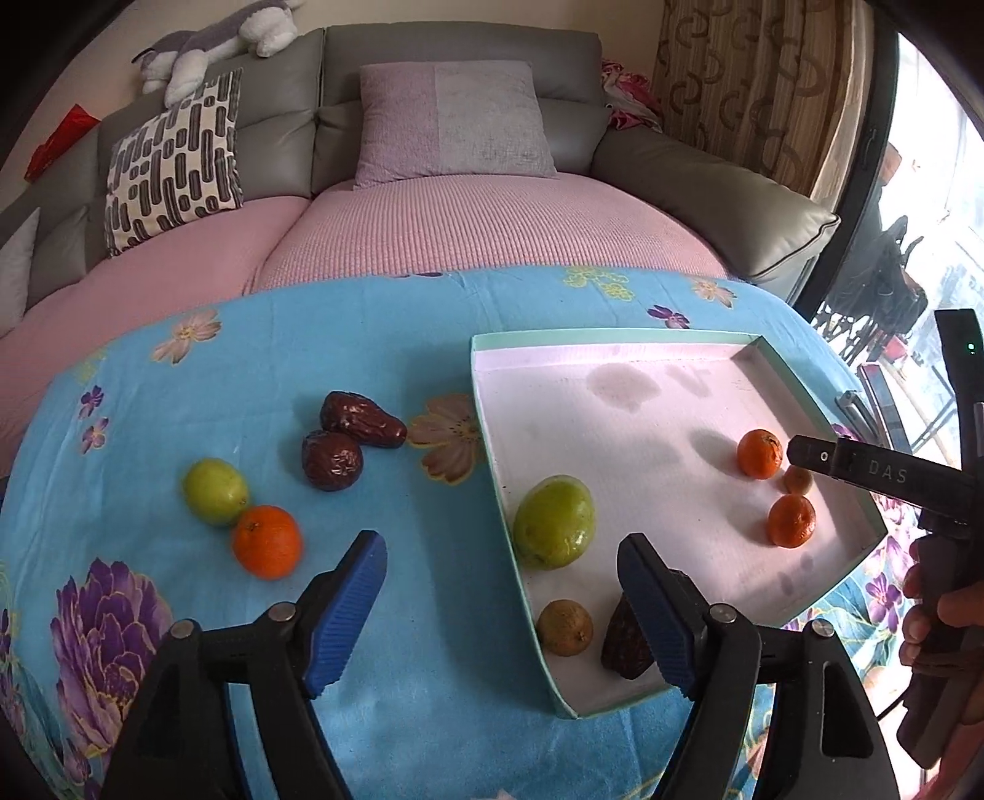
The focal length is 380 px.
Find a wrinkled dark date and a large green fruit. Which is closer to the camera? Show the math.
Wrinkled dark date: at (346, 412), depth ≈ 20.8 cm
Large green fruit: at (555, 517), depth ≈ 16.4 cm
Comparison: 16.4 < 20.8
Closer to the camera: large green fruit
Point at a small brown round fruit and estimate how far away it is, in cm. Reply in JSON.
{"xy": [565, 629], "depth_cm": 14.5}
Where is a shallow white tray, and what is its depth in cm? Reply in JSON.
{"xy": [644, 415], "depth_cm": 25.6}
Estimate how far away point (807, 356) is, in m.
0.347
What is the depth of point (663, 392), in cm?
27.2
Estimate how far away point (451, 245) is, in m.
0.413
